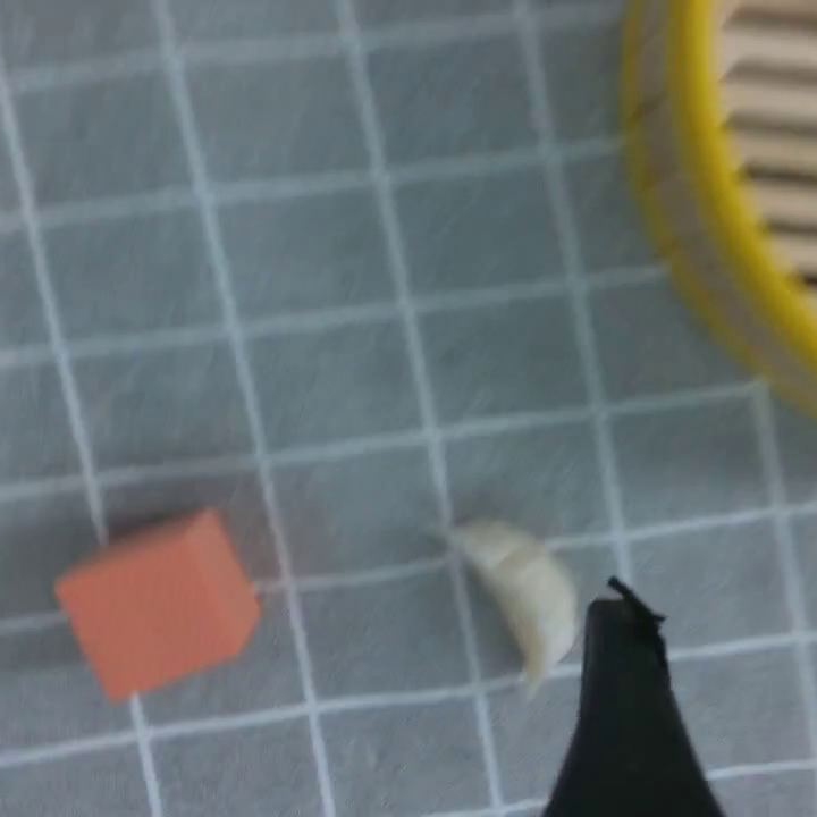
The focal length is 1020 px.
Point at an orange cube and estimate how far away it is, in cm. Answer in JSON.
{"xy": [159, 597], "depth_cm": 25.1}
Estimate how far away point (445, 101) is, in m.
0.285
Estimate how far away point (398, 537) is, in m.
0.290
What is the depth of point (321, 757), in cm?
29.4
